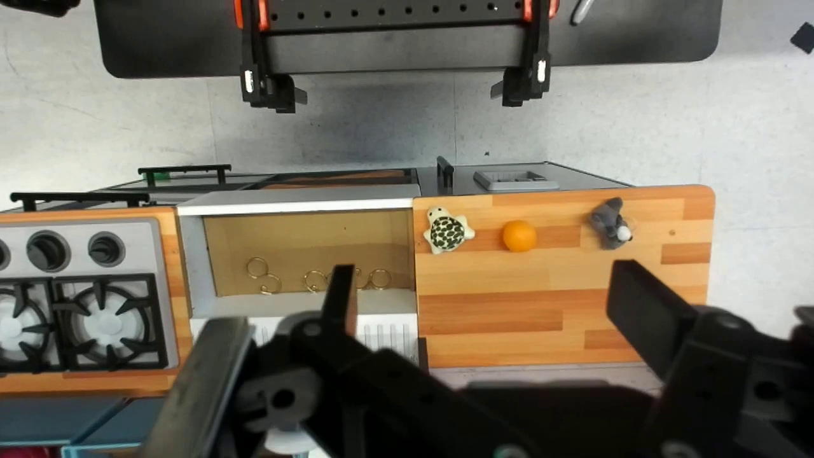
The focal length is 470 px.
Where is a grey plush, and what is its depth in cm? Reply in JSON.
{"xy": [610, 223], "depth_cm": 59.6}
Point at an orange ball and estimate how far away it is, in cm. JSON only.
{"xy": [519, 236], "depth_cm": 61.1}
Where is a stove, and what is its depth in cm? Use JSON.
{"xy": [107, 324], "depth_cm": 65.8}
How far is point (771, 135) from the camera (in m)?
1.136
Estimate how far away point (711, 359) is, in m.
0.094
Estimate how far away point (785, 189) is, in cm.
116.1
